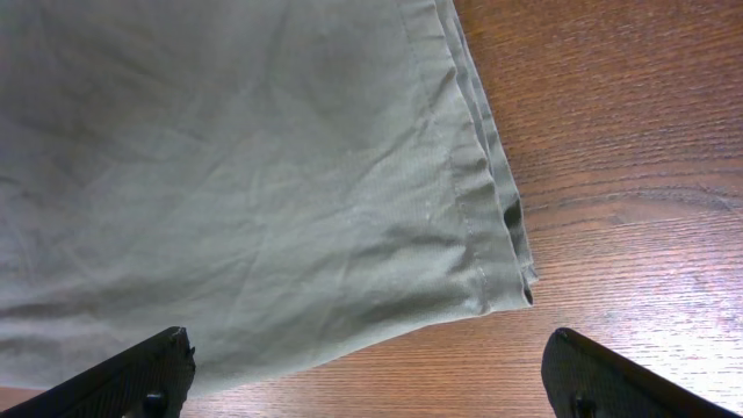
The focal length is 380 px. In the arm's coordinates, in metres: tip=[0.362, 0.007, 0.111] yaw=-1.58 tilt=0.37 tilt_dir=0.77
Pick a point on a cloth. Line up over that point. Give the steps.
Cloth: pixel (259, 195)
Going straight down, the gripper lands at: (425, 234)
Gap right in the image ≈ -0.105 m
Gap up in the image ≈ 0.017 m
Image right, in the arm's axes = (cos(yaw), sin(yaw)) = (cos(-1.58), sin(-1.58)) = (-0.009, -1.000)
Image up, in the arm's axes = (-sin(yaw), cos(yaw)) = (1.000, -0.009)
Move = gap right * image right + gap up * image up = -0.105 * (-0.009, -1.000) + 0.017 * (1.000, -0.009) = (0.018, 0.105) m
New position = tip + move = (0.362, 0.007) + (0.018, 0.105) = (0.380, 0.112) m
Length of the move = sqrt(0.018^2 + 0.105^2) = 0.107 m
Lined up already (within 0.02 m)? 0.107 >= 0.02, so no
